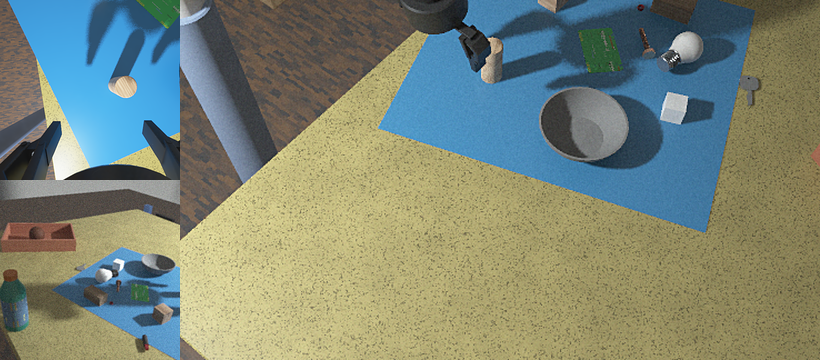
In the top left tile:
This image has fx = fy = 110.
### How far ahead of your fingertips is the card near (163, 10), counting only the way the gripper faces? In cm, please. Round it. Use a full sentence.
In the pointing direction, the distance still to close between the jaws and the card near (163, 10) is 12 centimetres.

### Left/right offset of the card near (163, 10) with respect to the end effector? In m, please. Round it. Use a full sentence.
The lateral move that lines the hand up with the card near (163, 10) is 0.12 metres right.

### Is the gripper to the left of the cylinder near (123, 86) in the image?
Yes

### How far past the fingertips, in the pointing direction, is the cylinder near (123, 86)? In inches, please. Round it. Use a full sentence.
The cylinder near (123, 86) lies ahead of the gripper tips, along the gripper axis, by 1 inch.

